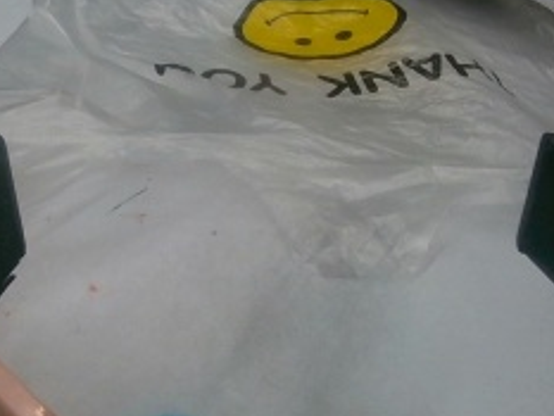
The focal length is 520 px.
point <179, 364> range from camera (centimeters): 19.9
foreground pick, point <212, 331> vs point <474, 122>: point <212, 331>
closest between point <167, 272> and point <3, 343>: point <3, 343>
camera-to-point <212, 227> distance (centimeters): 24.6
